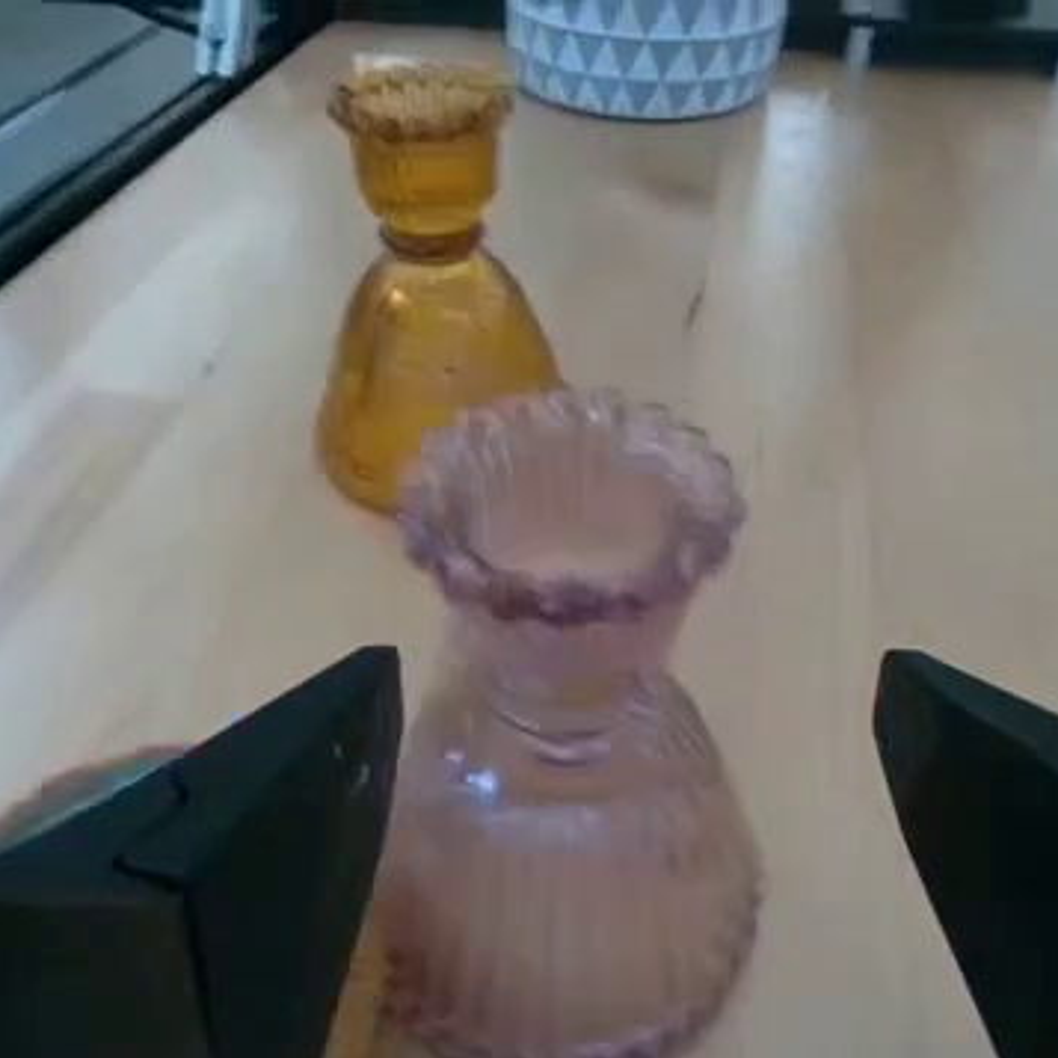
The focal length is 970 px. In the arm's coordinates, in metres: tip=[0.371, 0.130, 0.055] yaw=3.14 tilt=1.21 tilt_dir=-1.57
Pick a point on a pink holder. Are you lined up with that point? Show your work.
Pink holder: pixel (564, 739)
Where the gripper would land if lowered straight down: (655, 697)
Offset right in the image: about -0.010 m
Offset up in the image: about 0.003 m
Image right, in the arm's axes = (cos(yaw), sin(yaw)) = (cos(3.14), sin(3.14)) = (-1.000, 0.002)
Image up, in the arm's axes = (-sin(yaw), cos(yaw)) = (-0.002, -1.000)
Move = offset right * image right + offset up * image up = -0.010 * (-1.000, 0.002) + 0.003 * (-0.002, -1.000) = (0.010, -0.003) m
Goal = tip + move = (0.371, 0.130) + (0.010, -0.003) = (0.381, 0.127) m
Length of the move = sqrt(0.010^2 + (-0.003)^2) = 0.010 m
Lined up (within 0.02 m)? 0.010 < 0.02, so yes
